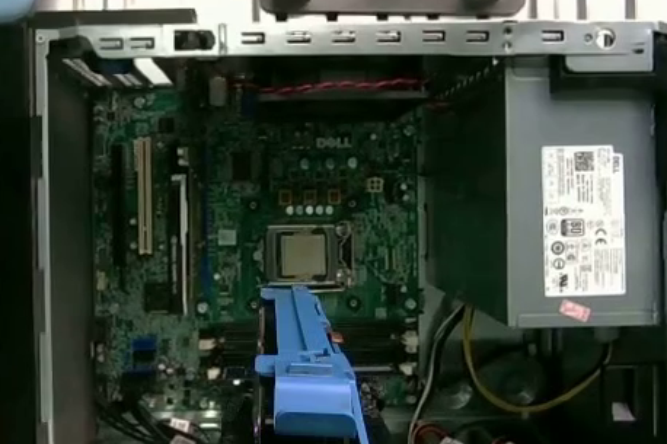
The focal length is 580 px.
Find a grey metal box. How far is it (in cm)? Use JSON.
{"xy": [559, 205], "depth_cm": 29.5}
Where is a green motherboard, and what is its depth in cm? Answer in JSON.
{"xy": [268, 205], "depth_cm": 43.5}
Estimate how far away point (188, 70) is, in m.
0.372
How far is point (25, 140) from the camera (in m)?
0.279
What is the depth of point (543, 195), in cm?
29.5
